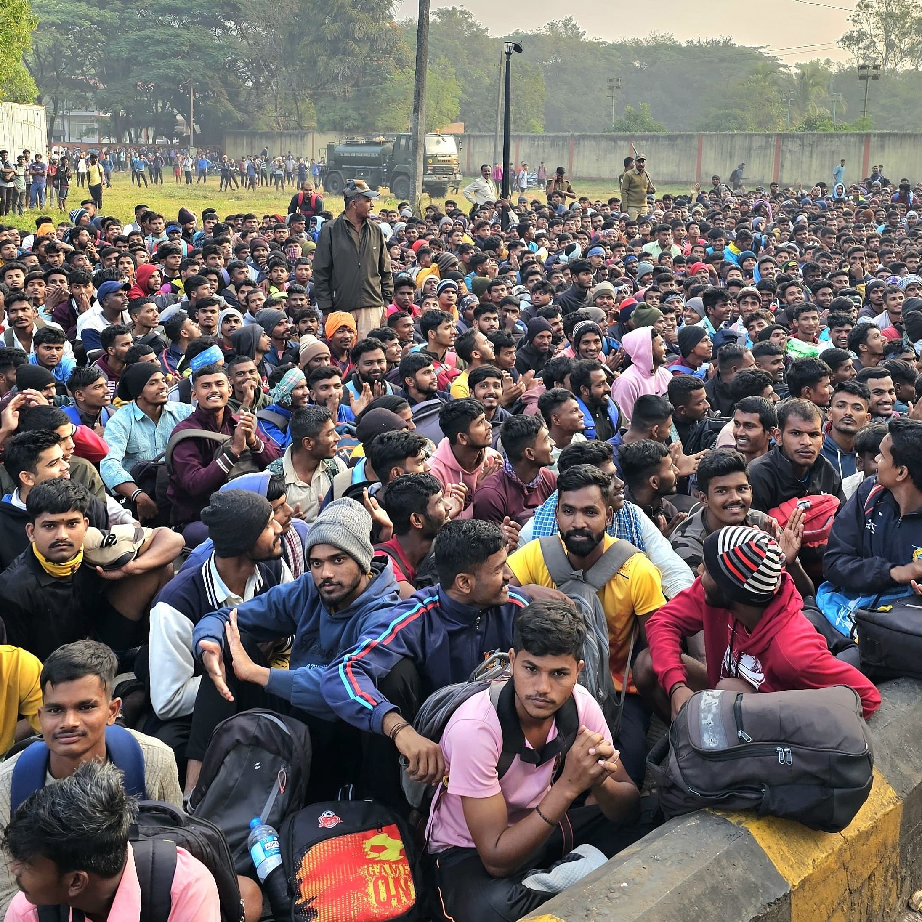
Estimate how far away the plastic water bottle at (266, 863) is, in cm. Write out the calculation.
Endpoints: (259, 817), (279, 919)
Actual size ~ 32.0 cm
Size in pixels = sqrt((279 - 259)**2 + (919 - 817)**2) = 104 px
Focal length ~ 1140 px
Distance from the camera = focal length * actual size / size in pixels = 1140 * 32.0 / 104 = 350.8 cm
